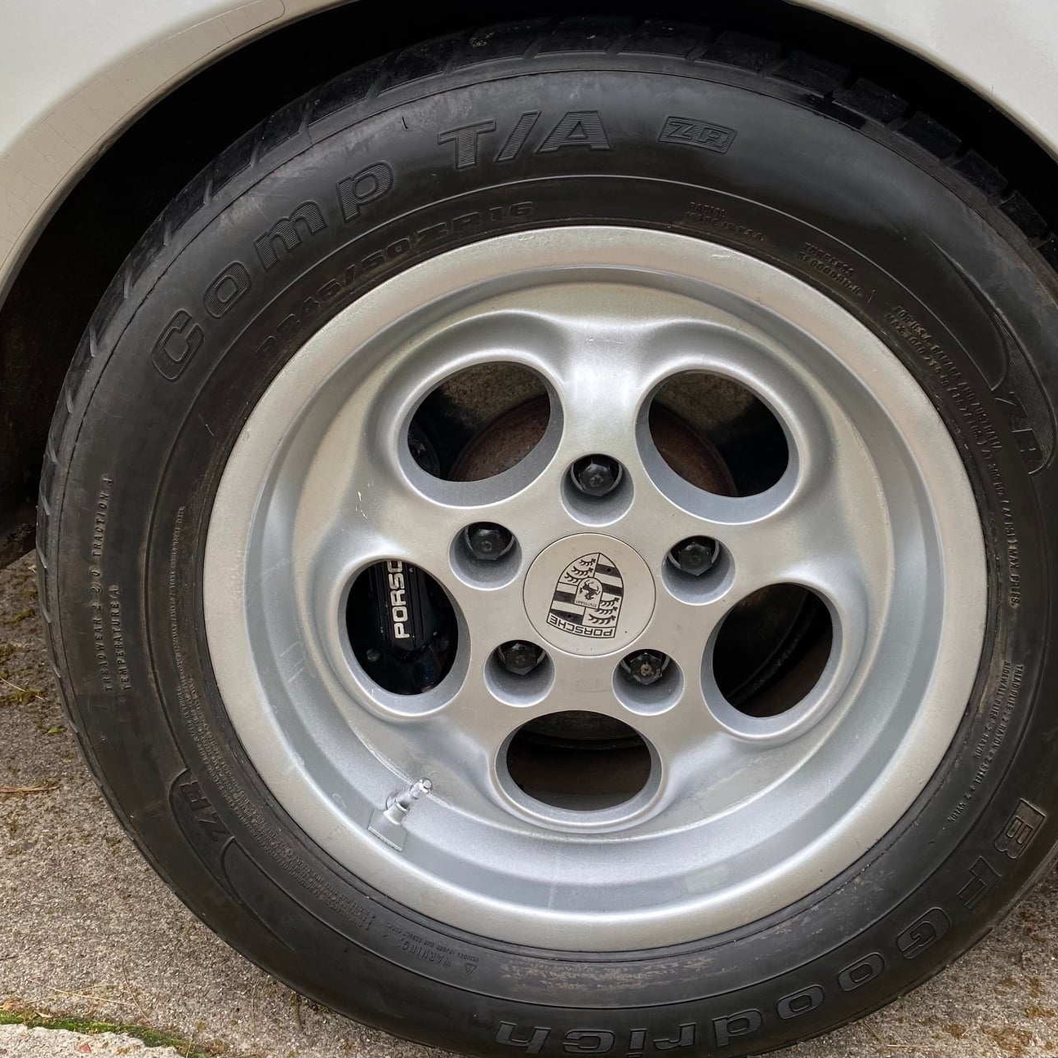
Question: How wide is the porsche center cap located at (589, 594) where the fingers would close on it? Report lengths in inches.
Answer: Somewhere near 2.9 in.

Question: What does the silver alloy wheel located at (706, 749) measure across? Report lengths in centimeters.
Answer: 45.2 cm or so.

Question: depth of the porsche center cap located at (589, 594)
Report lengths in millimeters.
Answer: Looks like 861 mm.

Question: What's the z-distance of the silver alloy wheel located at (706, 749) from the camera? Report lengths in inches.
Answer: 35.9 in, roughly.

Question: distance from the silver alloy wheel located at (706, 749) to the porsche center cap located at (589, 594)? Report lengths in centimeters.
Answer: ~13.4 cm

